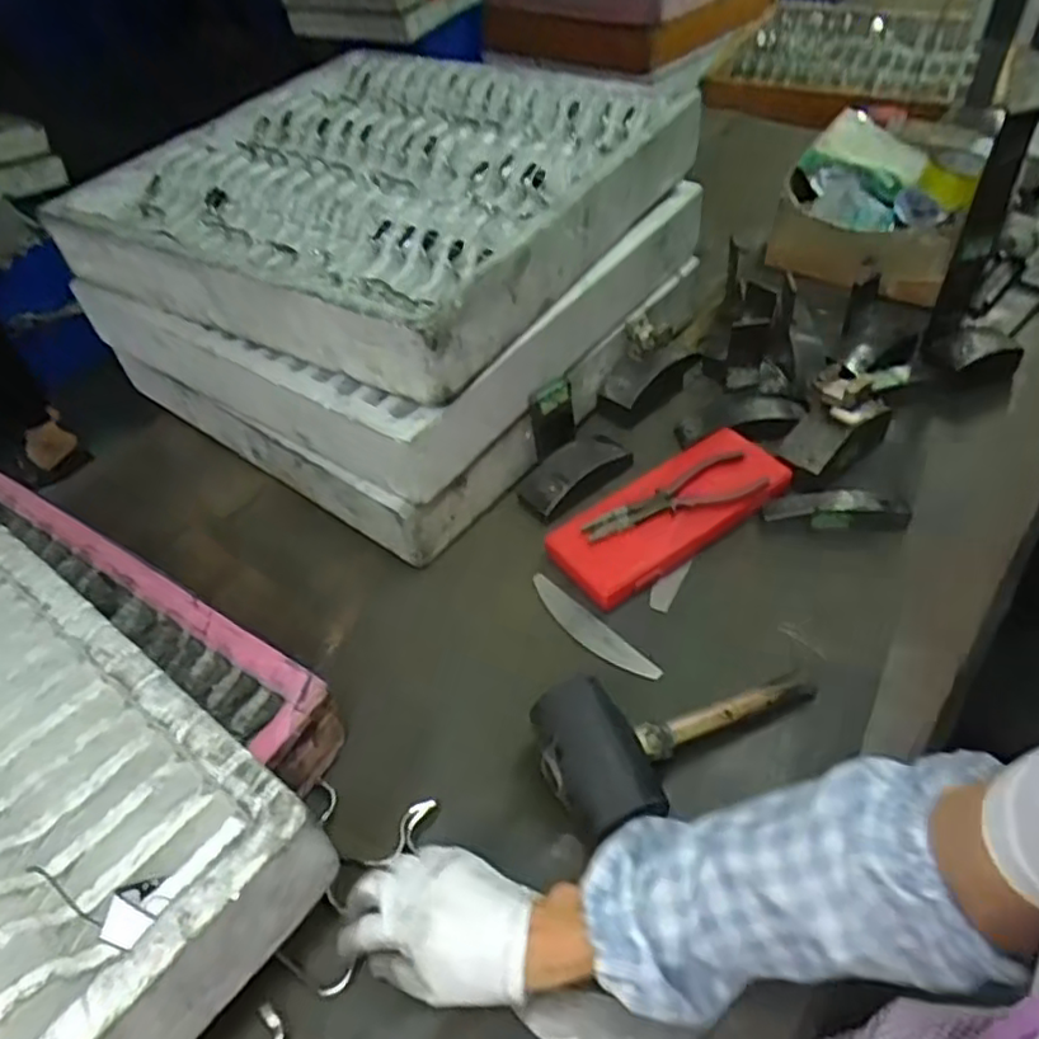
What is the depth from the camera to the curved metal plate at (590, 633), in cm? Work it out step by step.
Edges: (532, 578), (658, 680)
True span parallel to the image plane ~ 15.0 cm
Apparent span = sqrt((658 - 532)**2 + (680 - 578)**2) = 162 px
Focal length ~ 760 px
Distance from the camera = focal length * true span / apparent span = 760 * 15.0 / 162 = 70.4 cm
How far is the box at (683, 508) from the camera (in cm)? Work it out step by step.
Edges: (570, 579), (766, 452)
True span parallel to the image plane ~ 23.5 cm
Apparent span = sqrt((766 - 570)**2 + (579 - 452)**2) = 234 px
Distance from the camera = focal length * true span / apparent span = 760 * 23.5 / 234 = 76.3 cm
